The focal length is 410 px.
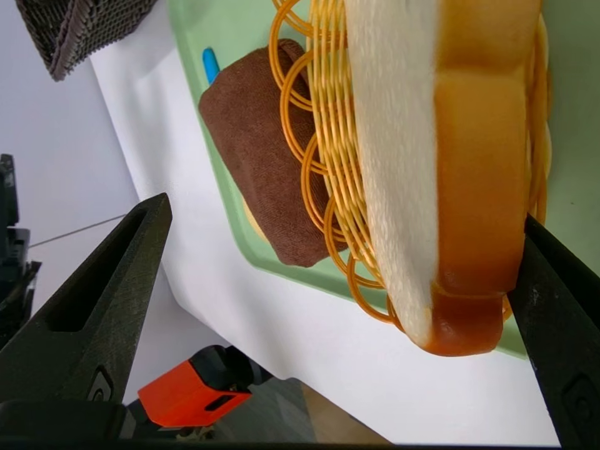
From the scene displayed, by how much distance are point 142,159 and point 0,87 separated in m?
0.252

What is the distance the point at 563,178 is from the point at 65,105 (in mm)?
756

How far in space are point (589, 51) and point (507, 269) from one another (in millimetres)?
98

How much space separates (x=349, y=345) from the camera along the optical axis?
331mm

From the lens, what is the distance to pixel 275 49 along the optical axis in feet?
0.688

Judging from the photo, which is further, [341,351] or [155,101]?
[155,101]

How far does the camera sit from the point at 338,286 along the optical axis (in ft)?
0.995

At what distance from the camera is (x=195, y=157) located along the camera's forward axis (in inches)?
18.16

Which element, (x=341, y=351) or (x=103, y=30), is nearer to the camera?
(x=341, y=351)

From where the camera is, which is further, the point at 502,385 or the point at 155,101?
the point at 155,101

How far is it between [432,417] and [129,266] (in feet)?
0.844

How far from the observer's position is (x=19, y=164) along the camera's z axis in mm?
653

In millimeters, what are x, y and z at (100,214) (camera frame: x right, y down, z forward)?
(-366, -20, 733)

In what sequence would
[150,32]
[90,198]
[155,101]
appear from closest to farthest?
1. [150,32]
2. [155,101]
3. [90,198]

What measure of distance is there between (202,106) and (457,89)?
0.209 metres

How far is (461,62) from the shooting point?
0.075 metres

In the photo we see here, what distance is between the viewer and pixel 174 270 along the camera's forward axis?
2.410 feet

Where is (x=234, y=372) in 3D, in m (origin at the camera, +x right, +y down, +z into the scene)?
(-0.100, 0.223, 0.606)

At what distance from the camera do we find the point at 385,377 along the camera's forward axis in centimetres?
30.5

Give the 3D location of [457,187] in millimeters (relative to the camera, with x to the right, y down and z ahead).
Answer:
(31, -8, 82)

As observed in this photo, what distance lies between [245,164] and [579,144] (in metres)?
0.164

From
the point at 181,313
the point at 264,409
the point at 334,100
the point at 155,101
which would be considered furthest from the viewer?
the point at 264,409

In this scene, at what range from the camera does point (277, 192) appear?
230 mm
